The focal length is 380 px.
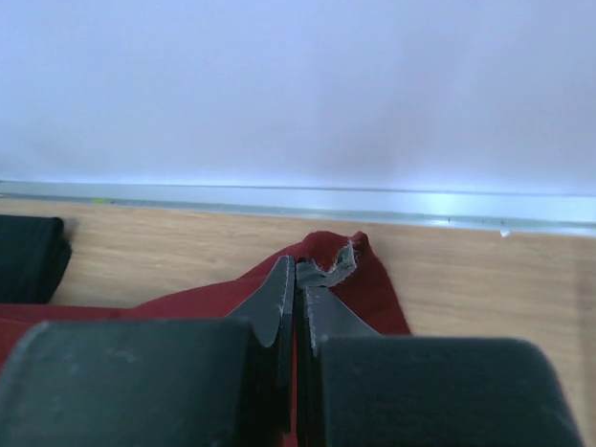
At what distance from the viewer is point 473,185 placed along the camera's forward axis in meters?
0.300

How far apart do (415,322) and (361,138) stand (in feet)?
0.480

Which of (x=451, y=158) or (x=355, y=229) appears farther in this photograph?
(x=355, y=229)

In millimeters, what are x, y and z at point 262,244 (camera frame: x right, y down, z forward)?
(-35, 21, 369)

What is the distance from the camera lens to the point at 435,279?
11.58 inches

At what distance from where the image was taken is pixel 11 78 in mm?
306

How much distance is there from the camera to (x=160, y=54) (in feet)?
0.770

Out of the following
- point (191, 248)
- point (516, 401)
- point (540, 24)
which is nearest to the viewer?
point (516, 401)

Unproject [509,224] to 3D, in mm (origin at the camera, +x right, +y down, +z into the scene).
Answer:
(166, 1, 291)

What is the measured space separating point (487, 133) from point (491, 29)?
3.33 inches

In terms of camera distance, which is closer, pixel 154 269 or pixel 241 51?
pixel 241 51

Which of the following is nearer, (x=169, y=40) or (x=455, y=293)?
(x=169, y=40)

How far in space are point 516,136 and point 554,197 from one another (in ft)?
0.261

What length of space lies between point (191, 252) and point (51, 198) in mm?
309

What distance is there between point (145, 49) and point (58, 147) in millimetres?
266

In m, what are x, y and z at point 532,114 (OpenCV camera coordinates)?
(0.137, -0.064, 0.216)

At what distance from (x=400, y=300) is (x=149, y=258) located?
0.276 meters

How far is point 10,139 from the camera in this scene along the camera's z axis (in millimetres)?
436

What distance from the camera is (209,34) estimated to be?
0.210 metres

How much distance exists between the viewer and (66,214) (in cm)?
50.8

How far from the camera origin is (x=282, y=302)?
9.9 centimetres

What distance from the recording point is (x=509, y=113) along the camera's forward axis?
0.718 ft

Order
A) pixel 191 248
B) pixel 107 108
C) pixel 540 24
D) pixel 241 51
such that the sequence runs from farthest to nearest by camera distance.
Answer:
pixel 191 248 > pixel 107 108 > pixel 241 51 > pixel 540 24
